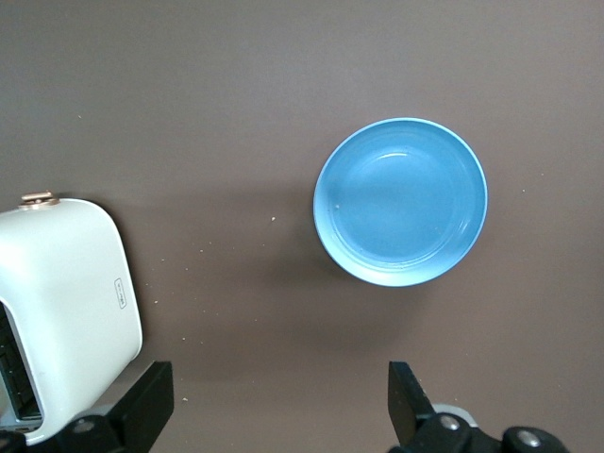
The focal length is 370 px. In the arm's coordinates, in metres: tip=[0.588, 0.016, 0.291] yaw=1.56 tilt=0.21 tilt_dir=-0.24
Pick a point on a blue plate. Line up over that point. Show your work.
Blue plate: pixel (401, 189)
Going straight down, the gripper lands at: (308, 209)
Gap right in the image ≈ 0.113 m
Gap up in the image ≈ 0.025 m
Image right, in the arm's axes = (cos(yaw), sin(yaw)) = (cos(1.56), sin(1.56)) = (0.011, 1.000)
Image up, in the arm's axes = (-sin(yaw), cos(yaw)) = (-1.000, 0.011)
Move = gap right × image right + gap up × image up = 0.113 × (0.011, 1.000) + 0.025 × (-1.000, 0.011) = (-0.024, 0.113) m
New position = tip + move = (0.588, 0.016) + (-0.024, 0.113) = (0.564, 0.129) m
Length of the move = √((-0.024)² + 0.113²) = 0.116 m
Lined up before moving (within 0.02 m)? 0.116 ≥ 0.02, so no
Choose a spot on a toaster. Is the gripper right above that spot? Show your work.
Toaster: pixel (70, 320)
Going straight down, the gripper lands at: (308, 209)
Gap right in the image ≈ -0.228 m
Gap up in the image ≈ -0.075 m
Image right, in the arm's axes = (cos(yaw), sin(yaw)) = (cos(1.56), sin(1.56)) = (0.011, 1.000)
Image up, in the arm's axes = (-sin(yaw), cos(yaw)) = (-1.000, 0.011)
Move = gap right × image right + gap up × image up = -0.228 × (0.011, 1.000) + (-0.075) × (-1.000, 0.011) = (0.072, -0.229) m
New position = tip + move = (0.588, 0.016) + (0.072, -0.229) = (0.660, -0.213) m
Length of the move = √(0.072² + (-0.229)²) = 0.240 m
Lined up (within 0.02 m)? 0.240 ≥ 0.02, so no
